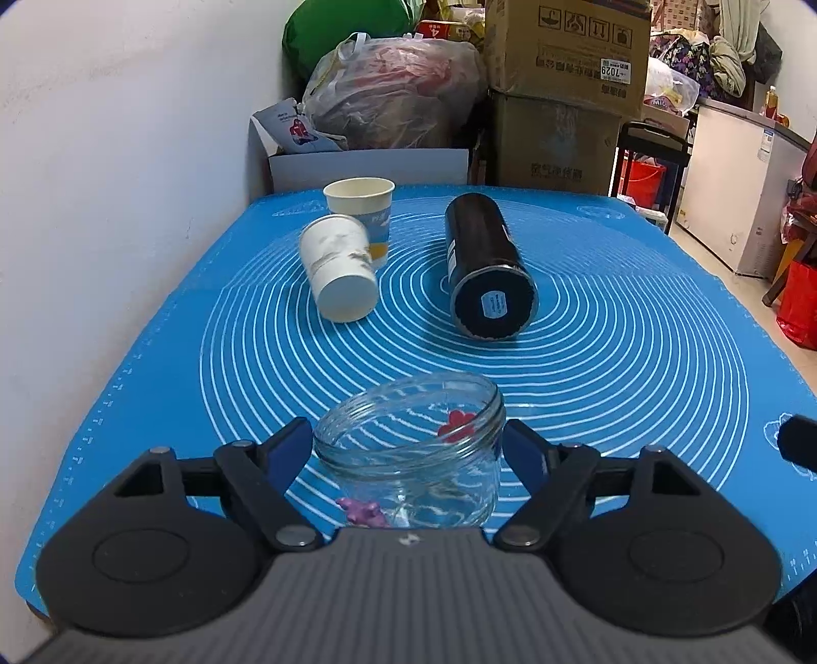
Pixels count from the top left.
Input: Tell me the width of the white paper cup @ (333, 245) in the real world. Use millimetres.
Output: ~51 mm
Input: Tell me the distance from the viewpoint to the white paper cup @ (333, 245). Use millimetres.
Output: ~294 mm
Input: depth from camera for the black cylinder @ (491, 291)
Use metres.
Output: ~0.265 m
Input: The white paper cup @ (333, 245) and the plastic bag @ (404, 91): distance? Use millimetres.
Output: ~461 mm
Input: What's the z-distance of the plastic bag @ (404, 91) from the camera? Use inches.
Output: ~22.8 in
